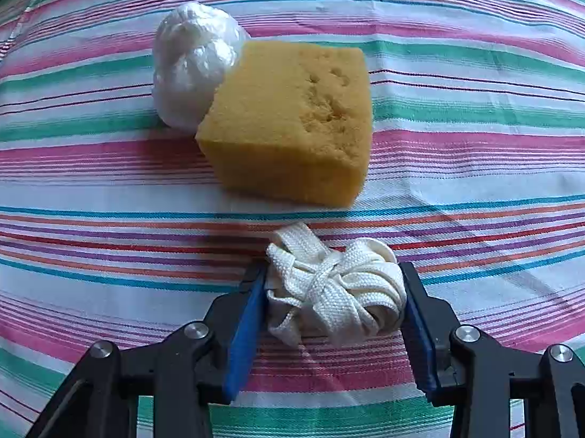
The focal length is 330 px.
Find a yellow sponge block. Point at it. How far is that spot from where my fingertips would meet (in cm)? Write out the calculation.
Where the fingertips would meet: at (333, 274), depth ~ 12.9 cm
Yellow sponge block: at (291, 125), depth ~ 11.1 cm
Forward = object depth - fingertip depth = 11.1 - 12.9 = -1.8 cm
Right of the fingertips ~ -1.5 cm
Down from the fingertips ~ -5.6 cm
Straight-line distance = sqrt(forward**2 + right**2 + down**2) = sqrt((-1.8)**2 + (-1.5)**2 + (-5.6)**2) = 6.1 cm
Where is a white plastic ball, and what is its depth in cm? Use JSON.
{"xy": [194, 60], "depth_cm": 12.6}
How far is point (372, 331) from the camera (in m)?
0.096
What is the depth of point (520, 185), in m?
0.144
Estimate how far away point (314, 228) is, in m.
0.130
